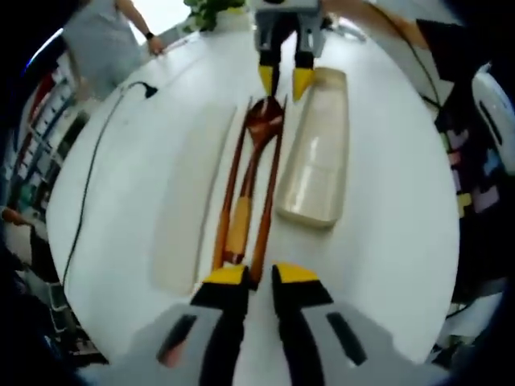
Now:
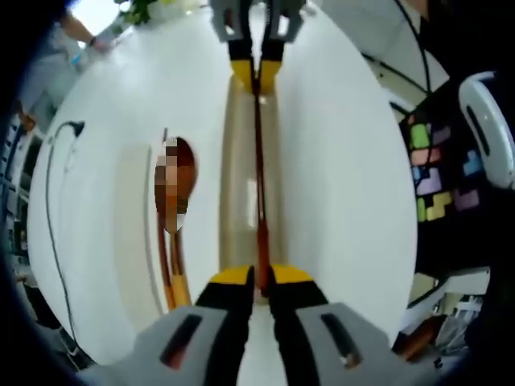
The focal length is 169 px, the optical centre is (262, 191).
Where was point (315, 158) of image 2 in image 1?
[376, 133]
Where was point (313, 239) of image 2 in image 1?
[379, 190]
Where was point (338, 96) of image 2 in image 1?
[389, 99]
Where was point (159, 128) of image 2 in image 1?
[245, 94]
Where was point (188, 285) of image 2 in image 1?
[252, 215]
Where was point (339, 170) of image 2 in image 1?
[395, 145]
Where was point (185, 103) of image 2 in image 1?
hidden
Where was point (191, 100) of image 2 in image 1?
hidden
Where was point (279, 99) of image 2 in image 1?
[346, 92]
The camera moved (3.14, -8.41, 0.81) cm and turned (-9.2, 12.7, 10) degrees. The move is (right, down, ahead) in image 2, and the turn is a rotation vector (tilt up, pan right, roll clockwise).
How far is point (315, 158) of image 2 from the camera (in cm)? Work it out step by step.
In image 1: (376, 133)
Lens distortion: too large to triangulate
Depth by eye ≈ 16.3 cm
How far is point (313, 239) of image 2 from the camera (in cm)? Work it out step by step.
In image 1: (379, 190)
Lens distortion: too large to triangulate
Depth by eye ≈ 14.4 cm
